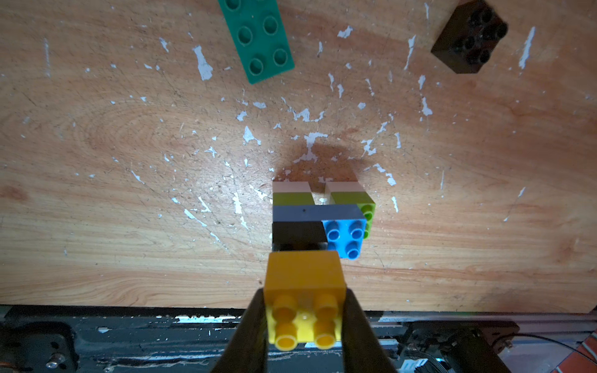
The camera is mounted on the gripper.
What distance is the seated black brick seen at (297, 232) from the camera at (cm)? 11.6
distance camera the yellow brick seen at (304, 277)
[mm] 82
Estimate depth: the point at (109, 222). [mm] 178
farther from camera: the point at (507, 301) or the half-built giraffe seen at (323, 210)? point at (507, 301)
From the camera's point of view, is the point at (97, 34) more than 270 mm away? no
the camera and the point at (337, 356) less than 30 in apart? yes
